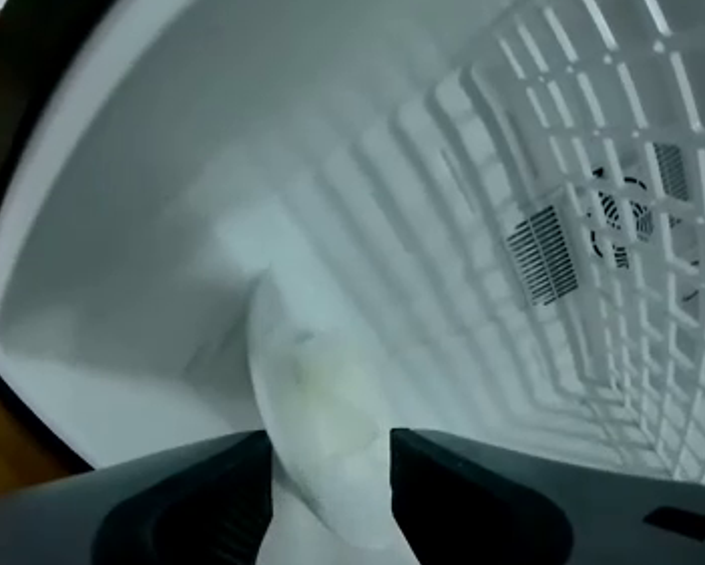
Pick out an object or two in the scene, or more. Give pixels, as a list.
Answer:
- plate (318,421)
- wire shelf (657,240)

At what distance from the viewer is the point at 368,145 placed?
207 mm

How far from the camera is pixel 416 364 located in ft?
0.947

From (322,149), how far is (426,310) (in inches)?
6.25

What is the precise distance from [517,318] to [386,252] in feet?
0.464

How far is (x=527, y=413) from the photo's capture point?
0.306 meters

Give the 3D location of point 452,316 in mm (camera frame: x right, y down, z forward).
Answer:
(91, 31, 266)

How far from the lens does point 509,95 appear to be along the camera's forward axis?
7.40 inches

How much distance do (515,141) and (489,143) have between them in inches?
0.82

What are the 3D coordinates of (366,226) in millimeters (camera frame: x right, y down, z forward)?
(11, -44, 233)

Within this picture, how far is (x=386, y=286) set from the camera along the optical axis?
0.834 ft

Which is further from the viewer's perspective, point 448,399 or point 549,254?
point 448,399

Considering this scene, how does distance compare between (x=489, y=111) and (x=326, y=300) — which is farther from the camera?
(x=326, y=300)

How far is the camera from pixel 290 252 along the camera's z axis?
0.237m

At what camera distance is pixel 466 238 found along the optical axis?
9.29 inches

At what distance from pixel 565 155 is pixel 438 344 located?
0.195 meters

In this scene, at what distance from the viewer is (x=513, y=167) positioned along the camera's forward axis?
0.210 meters
